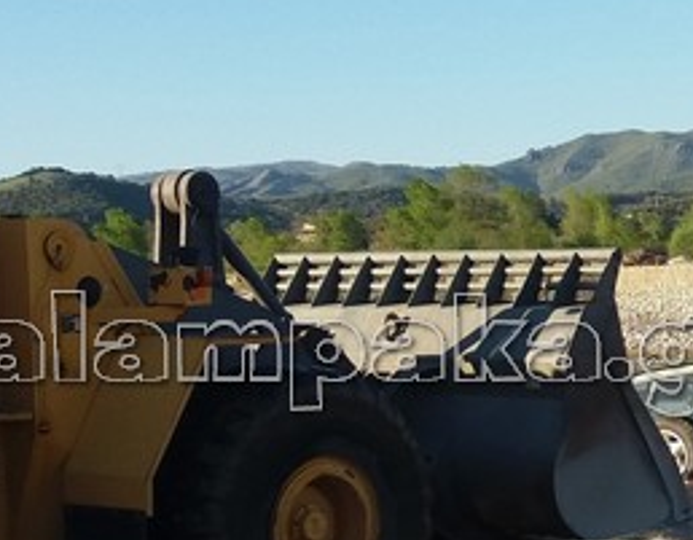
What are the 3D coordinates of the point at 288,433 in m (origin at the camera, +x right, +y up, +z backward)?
(-0.28, -0.78, -8.51)

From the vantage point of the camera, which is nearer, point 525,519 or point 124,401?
point 124,401

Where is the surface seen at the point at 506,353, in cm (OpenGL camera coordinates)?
(97, -51, -1083)

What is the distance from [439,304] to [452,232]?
5026 centimetres

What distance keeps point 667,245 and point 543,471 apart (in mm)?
67695

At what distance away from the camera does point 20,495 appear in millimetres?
8259

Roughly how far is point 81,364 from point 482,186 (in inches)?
2484

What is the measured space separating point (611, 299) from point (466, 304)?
3.36 ft

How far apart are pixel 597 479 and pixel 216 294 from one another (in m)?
2.82

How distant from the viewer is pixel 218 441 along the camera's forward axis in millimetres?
8322

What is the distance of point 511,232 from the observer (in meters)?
65.6

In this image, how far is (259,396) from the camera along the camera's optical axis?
8537 millimetres

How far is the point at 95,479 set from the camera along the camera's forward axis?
817cm

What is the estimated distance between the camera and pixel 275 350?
877 cm

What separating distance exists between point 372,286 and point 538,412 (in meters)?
2.01

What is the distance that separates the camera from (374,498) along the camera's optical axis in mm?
8903

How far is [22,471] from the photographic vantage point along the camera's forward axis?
827 cm

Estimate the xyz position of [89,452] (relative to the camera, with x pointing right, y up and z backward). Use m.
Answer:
(-1.20, -0.85, -8.27)

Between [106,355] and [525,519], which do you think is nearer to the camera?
[106,355]

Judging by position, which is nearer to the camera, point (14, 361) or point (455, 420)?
point (14, 361)

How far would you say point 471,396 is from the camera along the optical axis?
10896 millimetres
